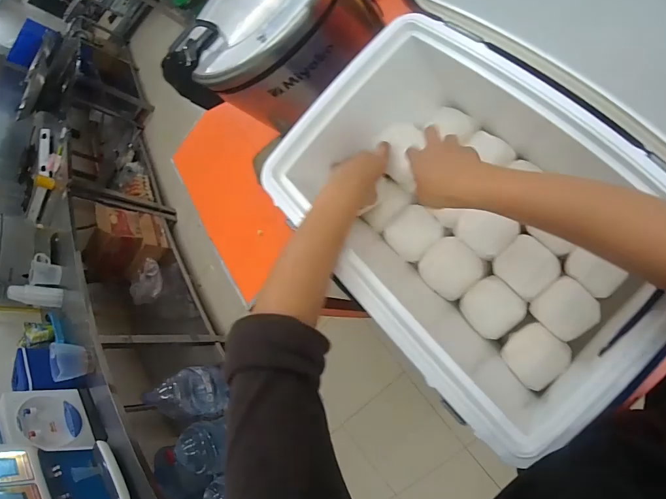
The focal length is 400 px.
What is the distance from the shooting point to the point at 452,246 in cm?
55.2

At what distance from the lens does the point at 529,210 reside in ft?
0.96

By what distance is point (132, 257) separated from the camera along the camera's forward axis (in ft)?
7.24

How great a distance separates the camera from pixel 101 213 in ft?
6.88

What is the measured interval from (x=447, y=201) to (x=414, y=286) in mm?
252

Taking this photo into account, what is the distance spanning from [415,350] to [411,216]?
0.28 m

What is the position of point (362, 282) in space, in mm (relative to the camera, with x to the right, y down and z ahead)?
(32, 36, 439)

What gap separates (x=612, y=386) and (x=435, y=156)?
28.3 centimetres

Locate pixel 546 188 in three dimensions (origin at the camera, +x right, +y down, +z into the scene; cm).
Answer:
(16.0, -5.0, 27.4)

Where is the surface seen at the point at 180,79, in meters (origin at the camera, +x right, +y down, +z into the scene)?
(-0.333, -0.355, 0.748)

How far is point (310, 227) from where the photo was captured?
0.41 metres

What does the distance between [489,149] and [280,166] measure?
0.30m

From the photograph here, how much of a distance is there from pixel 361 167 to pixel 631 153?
30.7 cm

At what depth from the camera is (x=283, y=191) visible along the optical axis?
1.754 feet

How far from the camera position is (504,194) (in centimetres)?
30.8

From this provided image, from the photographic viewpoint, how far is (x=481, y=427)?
0.34 metres

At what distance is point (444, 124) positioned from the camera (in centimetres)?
60.5
